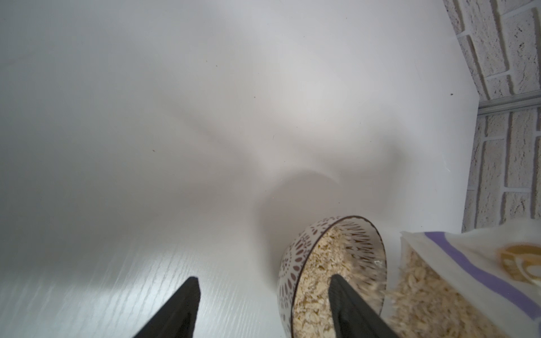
In the real scene, the spot at (382, 314) and the spot at (302, 303) are separated by 75 millimeters, point to point.
From the viewpoint of this photo, the spot at (302, 303) is 155 millimeters away.
As far as I can tell, the spot at (181, 220) is 134 millimeters from the camera.
Between the spot at (392, 57) and the spot at (256, 307), the one that lies farther from the camera is the spot at (392, 57).
The spot at (382, 314) and the spot at (389, 177) differ in depth, and the closer of them is the spot at (382, 314).
